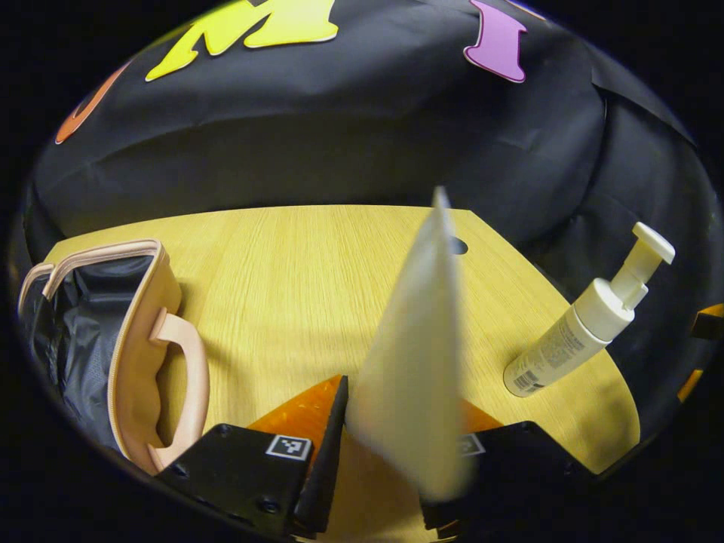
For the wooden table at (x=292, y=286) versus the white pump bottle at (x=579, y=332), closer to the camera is the white pump bottle.
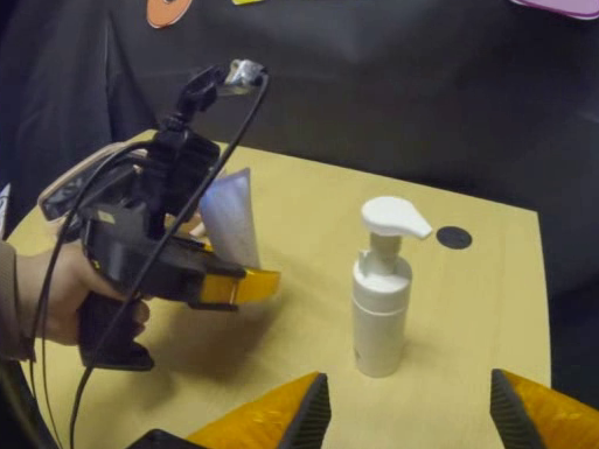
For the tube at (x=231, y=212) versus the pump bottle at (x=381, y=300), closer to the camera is the pump bottle.
